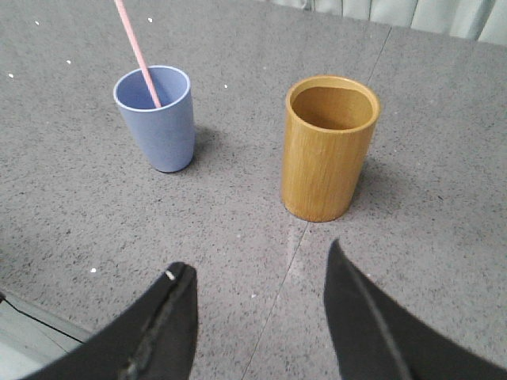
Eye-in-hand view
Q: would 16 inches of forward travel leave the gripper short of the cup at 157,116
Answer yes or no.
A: no
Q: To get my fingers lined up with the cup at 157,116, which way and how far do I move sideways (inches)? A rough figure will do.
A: left: 4 inches
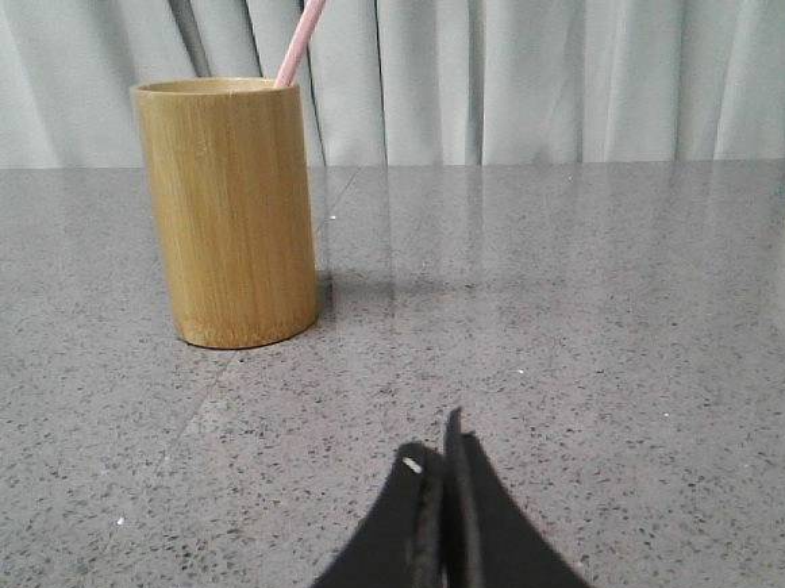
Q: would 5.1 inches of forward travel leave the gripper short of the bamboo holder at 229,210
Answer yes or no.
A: yes
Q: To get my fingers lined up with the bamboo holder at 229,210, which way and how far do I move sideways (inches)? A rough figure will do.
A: left: 4 inches
